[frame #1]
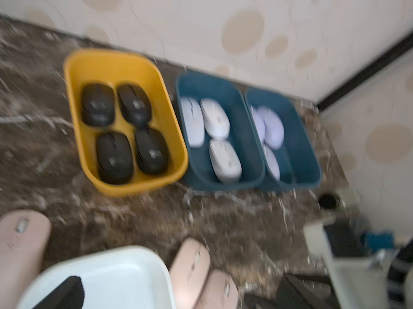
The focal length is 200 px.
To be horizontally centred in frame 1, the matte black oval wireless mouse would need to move right.
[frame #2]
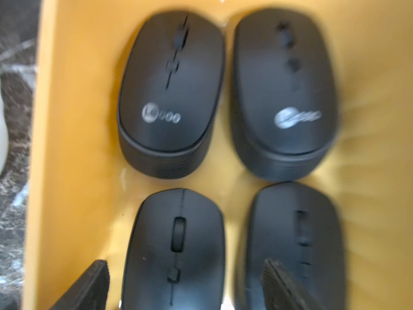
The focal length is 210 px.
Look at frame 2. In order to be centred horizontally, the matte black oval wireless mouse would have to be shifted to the left.
